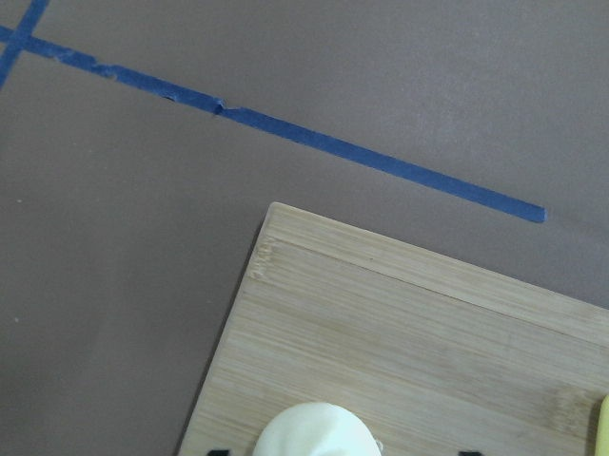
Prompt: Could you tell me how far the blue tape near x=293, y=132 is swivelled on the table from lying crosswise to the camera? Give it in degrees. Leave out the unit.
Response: 19

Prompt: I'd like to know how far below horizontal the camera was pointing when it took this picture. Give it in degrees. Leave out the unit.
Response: 78

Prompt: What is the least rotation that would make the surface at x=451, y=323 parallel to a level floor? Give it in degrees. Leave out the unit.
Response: 0

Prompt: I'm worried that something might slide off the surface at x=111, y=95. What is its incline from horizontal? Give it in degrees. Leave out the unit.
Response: 0

